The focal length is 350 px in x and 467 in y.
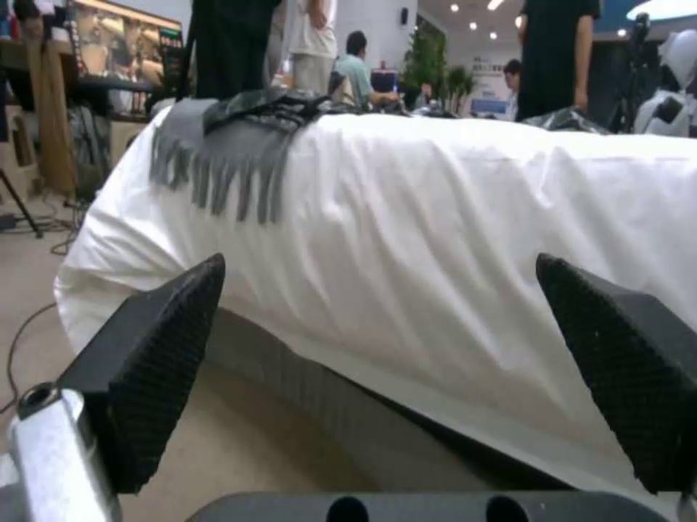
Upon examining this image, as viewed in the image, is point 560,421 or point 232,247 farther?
point 232,247

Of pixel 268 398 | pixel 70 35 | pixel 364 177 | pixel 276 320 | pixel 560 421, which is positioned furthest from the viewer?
pixel 70 35

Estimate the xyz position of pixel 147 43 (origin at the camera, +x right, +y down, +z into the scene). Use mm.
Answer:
(-1284, -1024, 2214)

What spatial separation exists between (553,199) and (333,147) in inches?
12.64

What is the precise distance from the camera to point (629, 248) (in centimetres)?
37.0

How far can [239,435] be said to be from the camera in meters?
0.825

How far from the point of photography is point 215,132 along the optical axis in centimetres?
73.3

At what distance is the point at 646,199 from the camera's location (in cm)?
37.0

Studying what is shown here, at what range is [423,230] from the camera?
486mm

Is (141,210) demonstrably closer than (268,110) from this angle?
No

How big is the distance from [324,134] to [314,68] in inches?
81.09

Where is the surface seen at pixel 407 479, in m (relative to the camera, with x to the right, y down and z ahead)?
(0.107, 0.313, 0.670)

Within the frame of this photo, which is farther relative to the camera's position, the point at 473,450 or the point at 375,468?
the point at 375,468

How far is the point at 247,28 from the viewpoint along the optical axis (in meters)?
1.284

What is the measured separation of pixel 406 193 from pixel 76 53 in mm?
2263

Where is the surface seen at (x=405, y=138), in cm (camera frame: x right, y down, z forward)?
(7.9, -13.4, 51.9)

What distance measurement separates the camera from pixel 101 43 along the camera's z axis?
6.585 feet

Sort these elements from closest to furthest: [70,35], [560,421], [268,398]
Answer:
1. [560,421]
2. [268,398]
3. [70,35]

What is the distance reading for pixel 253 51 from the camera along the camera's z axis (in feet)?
4.459

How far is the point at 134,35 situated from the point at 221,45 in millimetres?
1389

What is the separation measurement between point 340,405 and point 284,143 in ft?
1.440

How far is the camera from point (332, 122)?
59.7cm

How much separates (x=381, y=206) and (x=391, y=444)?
36.9 centimetres
